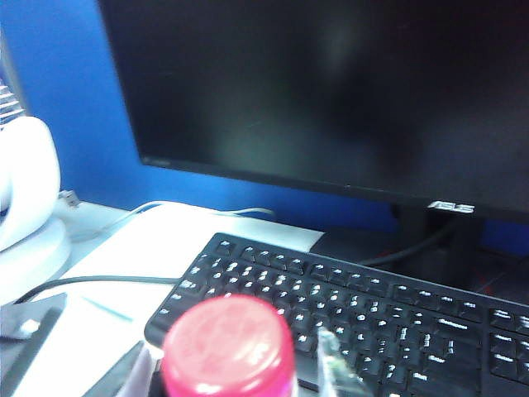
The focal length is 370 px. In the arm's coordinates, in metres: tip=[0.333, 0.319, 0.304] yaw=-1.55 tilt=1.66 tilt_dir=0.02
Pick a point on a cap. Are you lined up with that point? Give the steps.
Cap: at (229, 346)
Going straight down, the gripper lands at: (234, 343)
Gap right in the image ≈ 0.000 m
Gap up in the image ≈ -0.005 m
Image right, in the arm's axes = (cos(yaw), sin(yaw)) = (cos(-1.55), sin(-1.55)) = (0.021, -1.000)
Image up, in the arm's axes = (-sin(yaw), cos(yaw)) = (1.000, 0.021)
Move = gap right * image right + gap up * image up = 0.000 * (0.021, -1.000) + (-0.005) * (1.000, 0.021) = (-0.005, 0.000) m
New position = tip + move = (0.333, 0.319) + (-0.005, 0.000) = (0.328, 0.319) m
Distance to move = sqrt((-0.005)^2 + 0.000^2) = 0.005 m
Lined up (within 0.02 m)? 0.005 < 0.02, so yes
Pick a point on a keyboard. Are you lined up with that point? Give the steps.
Keyboard: at (396, 314)
Going straight down, the gripper lands at: (234, 343)
Gap right in the image ≈ 0.108 m
Gap up in the image ≈ 0.194 m
Image right, in the arm's axes = (cos(yaw), sin(yaw)) = (cos(-1.55), sin(-1.55)) = (0.021, -1.000)
Image up, in the arm's axes = (-sin(yaw), cos(yaw)) = (1.000, 0.021)
Move = gap right * image right + gap up * image up = 0.108 * (0.021, -1.000) + 0.194 * (1.000, 0.021) = (0.196, -0.104) m
New position = tip + move = (0.333, 0.319) + (0.196, -0.104) = (0.529, 0.215) m
Distance to move = sqrt(0.196^2 + (-0.104)^2) = 0.222 m
Lined up (within 0.02 m)? 0.222 >= 0.02, so no
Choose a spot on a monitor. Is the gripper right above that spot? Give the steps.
Monitor: at (330, 98)
Going straight down, the gripper lands at: (234, 343)
Gap right in the image ≈ 0.052 m
Gap up in the image ≈ 0.226 m
Image right, in the arm's axes = (cos(yaw), sin(yaw)) = (cos(-1.55), sin(-1.55)) = (0.021, -1.000)
Image up, in the arm's axes = (-sin(yaw), cos(yaw)) = (1.000, 0.021)
Move = gap right * image right + gap up * image up = 0.052 * (0.021, -1.000) + 0.226 * (1.000, 0.021) = (0.227, -0.047) m
New position = tip + move = (0.333, 0.319) + (0.227, -0.047) = (0.560, 0.272) m
Distance to move = sqrt(0.227^2 + (-0.047)^2) = 0.232 m
Lined up (within 0.02 m)? 0.232 >= 0.02, so no
